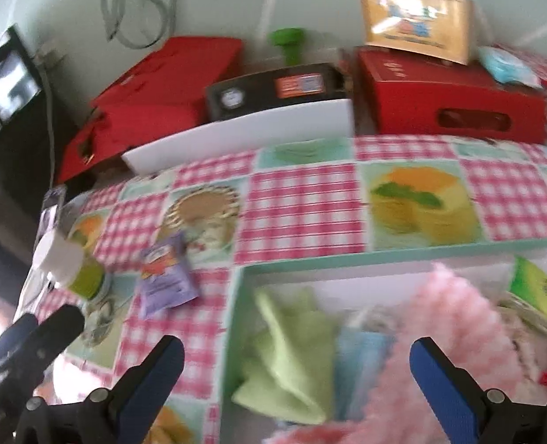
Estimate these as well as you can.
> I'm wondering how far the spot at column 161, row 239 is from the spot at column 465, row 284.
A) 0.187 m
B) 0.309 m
B) 0.309 m
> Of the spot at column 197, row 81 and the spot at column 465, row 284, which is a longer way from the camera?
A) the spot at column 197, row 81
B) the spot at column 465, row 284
A) the spot at column 197, row 81
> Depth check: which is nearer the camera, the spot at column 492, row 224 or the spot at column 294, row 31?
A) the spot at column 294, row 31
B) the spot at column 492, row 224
B) the spot at column 492, row 224
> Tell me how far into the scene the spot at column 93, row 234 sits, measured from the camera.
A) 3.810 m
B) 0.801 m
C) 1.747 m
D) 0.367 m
D) 0.367 m
